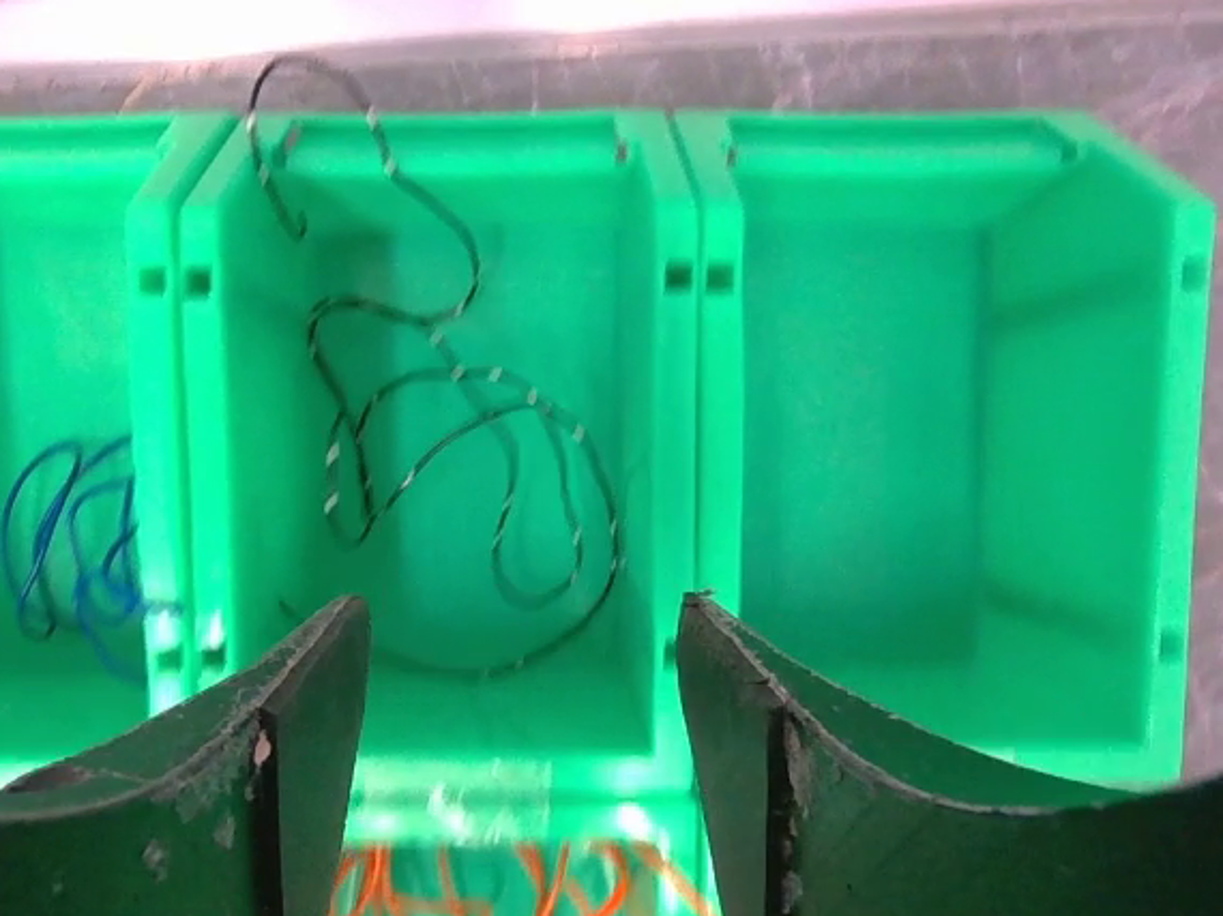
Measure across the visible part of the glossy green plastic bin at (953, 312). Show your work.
True span ≈ 11.8 cm
Opposite edges: (702, 448), (1196, 448)
Apparent span = 1196 − 702 = 494 px
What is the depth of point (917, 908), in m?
0.06
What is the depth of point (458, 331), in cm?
26.7
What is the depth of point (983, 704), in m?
0.24
